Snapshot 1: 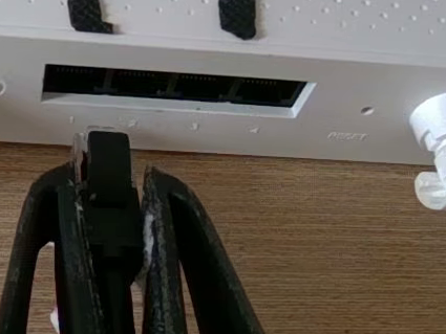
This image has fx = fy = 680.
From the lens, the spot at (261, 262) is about 0.149 metres away.
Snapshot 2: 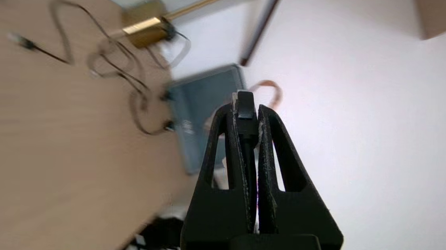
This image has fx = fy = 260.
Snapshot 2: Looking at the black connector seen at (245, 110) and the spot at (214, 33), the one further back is the spot at (214, 33).
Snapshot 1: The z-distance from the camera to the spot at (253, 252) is 0.149 metres.
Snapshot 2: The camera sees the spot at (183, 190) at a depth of 0.796 metres.
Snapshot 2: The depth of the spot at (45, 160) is 0.363 metres.
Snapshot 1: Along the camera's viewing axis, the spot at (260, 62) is 0.141 metres out.
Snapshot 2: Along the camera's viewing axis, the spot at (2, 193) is 0.296 metres out.
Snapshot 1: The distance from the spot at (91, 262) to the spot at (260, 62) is 0.056 metres.
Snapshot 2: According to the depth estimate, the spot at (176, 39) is 0.932 metres from the camera.
